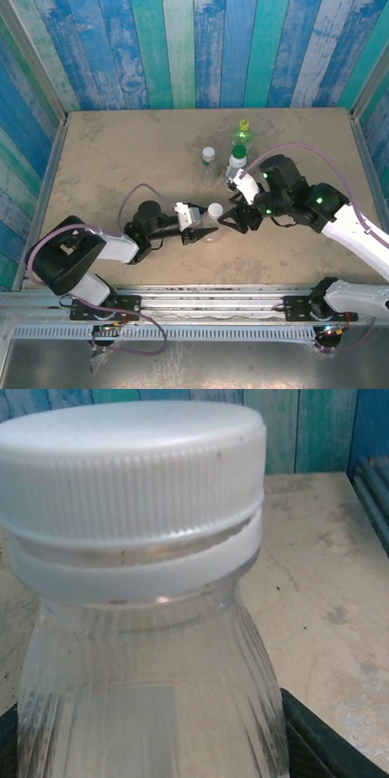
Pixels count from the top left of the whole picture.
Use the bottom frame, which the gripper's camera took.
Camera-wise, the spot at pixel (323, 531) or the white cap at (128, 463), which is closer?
the white cap at (128, 463)
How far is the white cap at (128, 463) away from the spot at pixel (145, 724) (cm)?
approx. 3.7 centimeters
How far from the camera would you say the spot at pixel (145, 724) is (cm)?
approx. 5.7 centimeters
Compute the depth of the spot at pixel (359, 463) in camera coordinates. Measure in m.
approx. 0.629 meters
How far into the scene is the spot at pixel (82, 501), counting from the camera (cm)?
approx. 4.3 centimeters
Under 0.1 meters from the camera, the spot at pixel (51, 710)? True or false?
true
